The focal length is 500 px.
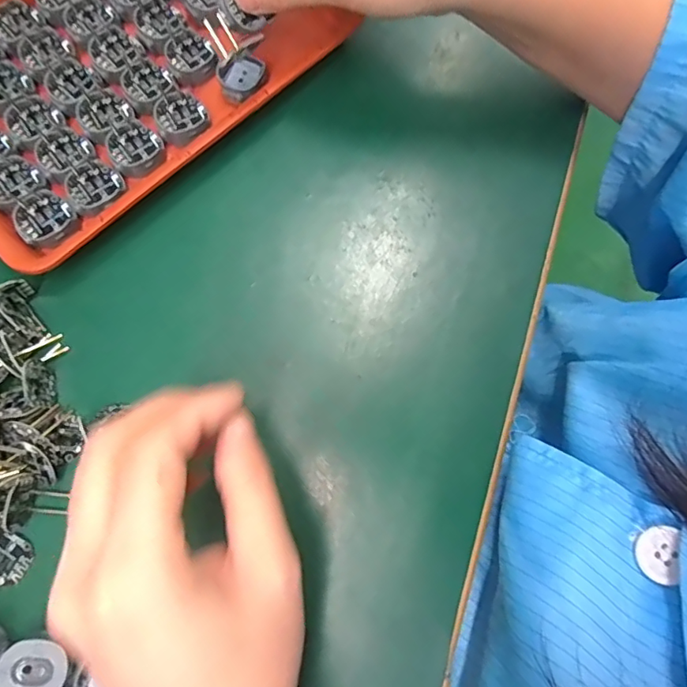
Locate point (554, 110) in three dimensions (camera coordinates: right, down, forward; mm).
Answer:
(123, -135, 291)

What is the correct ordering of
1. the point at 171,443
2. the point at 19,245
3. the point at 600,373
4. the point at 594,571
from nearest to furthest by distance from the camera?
the point at 171,443 → the point at 594,571 → the point at 600,373 → the point at 19,245

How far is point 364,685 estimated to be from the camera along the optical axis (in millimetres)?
241

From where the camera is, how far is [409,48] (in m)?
0.289

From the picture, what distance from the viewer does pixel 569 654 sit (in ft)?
0.546

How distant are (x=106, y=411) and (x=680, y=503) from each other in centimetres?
25.3

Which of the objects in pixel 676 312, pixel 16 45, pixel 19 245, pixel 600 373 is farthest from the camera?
pixel 16 45

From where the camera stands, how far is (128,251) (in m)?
0.273

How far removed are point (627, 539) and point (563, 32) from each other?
224 millimetres

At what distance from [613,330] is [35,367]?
0.898ft

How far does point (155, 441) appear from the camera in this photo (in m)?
0.153

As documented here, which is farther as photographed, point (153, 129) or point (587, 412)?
point (153, 129)

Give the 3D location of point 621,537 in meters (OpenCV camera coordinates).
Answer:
(0.107, 0.075, 0.194)

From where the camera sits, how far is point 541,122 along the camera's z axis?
0.972ft

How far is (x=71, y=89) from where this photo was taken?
0.280 m

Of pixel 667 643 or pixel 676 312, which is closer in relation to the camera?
pixel 667 643

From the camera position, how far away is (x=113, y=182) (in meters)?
0.271

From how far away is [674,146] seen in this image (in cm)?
26.5

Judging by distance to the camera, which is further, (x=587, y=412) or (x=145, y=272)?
(x=145, y=272)

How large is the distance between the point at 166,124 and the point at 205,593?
0.789 feet

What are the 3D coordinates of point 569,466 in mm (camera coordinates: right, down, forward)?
(97, 53, 216)

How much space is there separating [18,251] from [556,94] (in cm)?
30.2

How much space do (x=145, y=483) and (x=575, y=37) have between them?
0.862 ft
